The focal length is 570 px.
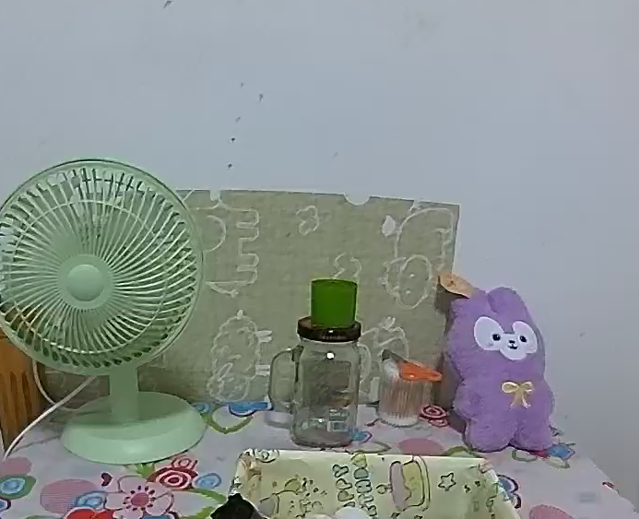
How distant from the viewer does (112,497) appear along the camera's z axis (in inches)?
19.20

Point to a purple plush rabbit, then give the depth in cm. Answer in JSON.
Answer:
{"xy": [501, 371], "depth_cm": 66.3}

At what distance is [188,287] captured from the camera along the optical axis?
21.05 inches

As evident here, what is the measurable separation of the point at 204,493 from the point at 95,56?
56.0 cm

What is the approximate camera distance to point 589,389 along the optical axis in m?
0.819

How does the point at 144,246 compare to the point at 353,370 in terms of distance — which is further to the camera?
the point at 353,370

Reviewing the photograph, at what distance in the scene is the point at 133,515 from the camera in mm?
463

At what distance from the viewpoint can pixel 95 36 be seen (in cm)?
67.2

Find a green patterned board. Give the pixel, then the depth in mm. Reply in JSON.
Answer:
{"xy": [330, 260], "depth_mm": 751}

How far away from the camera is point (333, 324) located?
622 mm

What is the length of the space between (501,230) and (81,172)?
54.4 cm

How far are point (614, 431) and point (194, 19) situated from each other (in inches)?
34.92

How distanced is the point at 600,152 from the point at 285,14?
0.478 meters

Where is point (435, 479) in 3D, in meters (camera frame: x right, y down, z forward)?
(0.092, 0.165, 0.407)

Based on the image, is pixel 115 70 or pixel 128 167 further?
pixel 115 70

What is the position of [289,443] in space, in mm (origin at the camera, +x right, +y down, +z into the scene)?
(-34, 212, 631)

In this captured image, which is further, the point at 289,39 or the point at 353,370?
the point at 289,39

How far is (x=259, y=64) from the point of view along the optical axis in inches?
27.74

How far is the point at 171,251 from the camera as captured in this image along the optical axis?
51.2 cm
